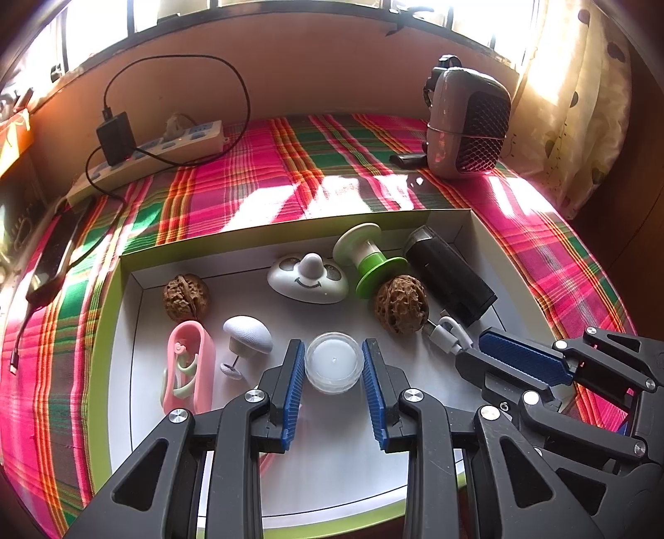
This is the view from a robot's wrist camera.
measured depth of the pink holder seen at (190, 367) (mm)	105
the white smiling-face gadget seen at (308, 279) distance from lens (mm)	130
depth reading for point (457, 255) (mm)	140
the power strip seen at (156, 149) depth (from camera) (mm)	238
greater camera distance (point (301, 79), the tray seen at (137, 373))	point (301, 79)
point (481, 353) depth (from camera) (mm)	104
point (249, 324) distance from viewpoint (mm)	113
